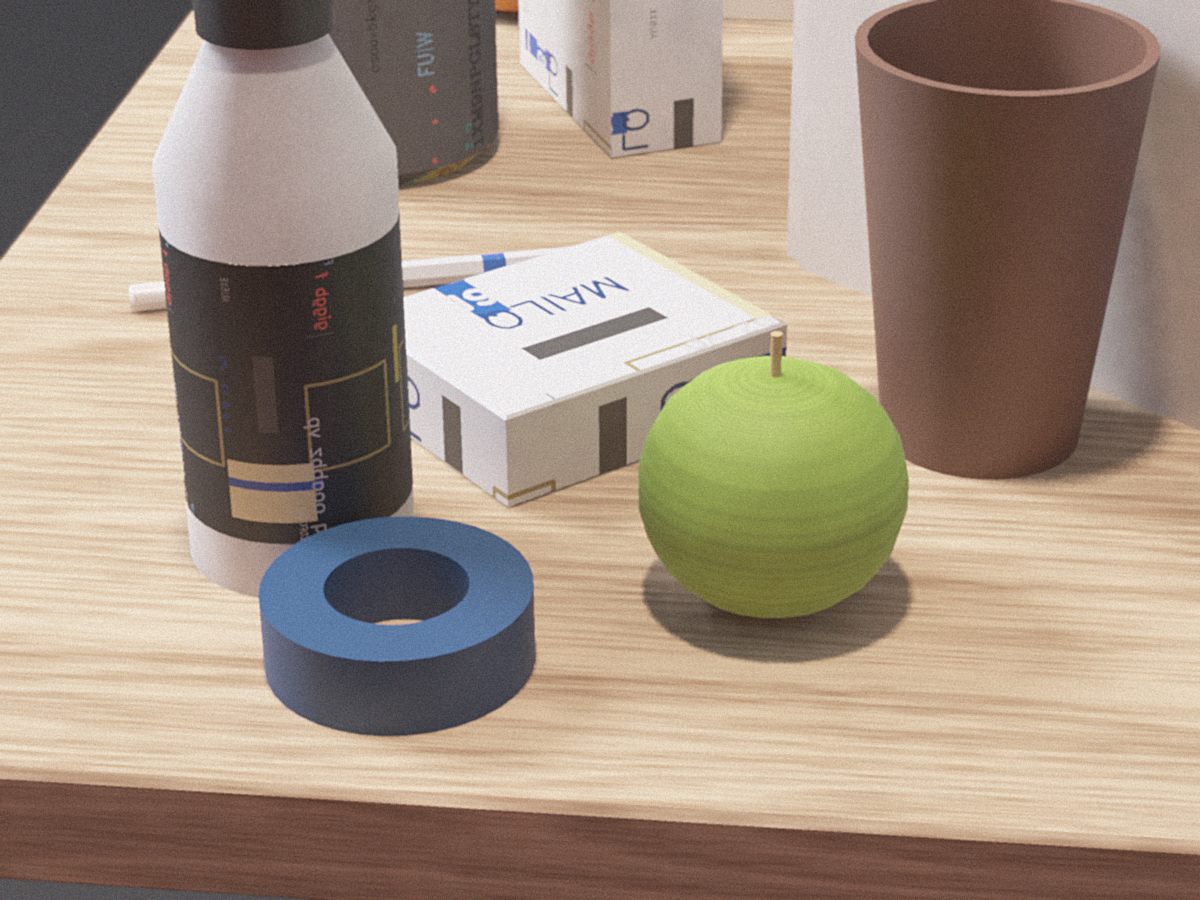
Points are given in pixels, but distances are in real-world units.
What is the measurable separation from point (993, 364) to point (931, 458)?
0.110 feet

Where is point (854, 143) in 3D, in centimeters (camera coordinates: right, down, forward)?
(7.1, -8.5, 71.9)

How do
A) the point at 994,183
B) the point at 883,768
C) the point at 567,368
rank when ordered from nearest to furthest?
the point at 883,768, the point at 994,183, the point at 567,368

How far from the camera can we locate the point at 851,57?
709 millimetres

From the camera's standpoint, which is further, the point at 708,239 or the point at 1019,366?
the point at 708,239

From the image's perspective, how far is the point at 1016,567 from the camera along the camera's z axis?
0.60 meters

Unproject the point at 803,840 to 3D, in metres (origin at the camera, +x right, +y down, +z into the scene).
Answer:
(0.041, 0.079, 0.522)

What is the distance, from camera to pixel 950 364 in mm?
625

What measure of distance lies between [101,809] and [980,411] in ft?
0.76

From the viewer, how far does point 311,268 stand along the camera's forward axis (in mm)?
556

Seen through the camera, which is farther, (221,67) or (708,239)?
(708,239)

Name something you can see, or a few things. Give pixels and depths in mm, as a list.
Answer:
- bottle [281,290]: 557 mm

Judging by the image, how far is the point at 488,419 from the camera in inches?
24.63

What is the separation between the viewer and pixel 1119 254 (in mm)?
663

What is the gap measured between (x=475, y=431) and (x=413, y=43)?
0.636 ft

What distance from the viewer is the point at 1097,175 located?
23.60 inches

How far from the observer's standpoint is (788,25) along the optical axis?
0.94 meters

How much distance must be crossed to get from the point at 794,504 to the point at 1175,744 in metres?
0.09
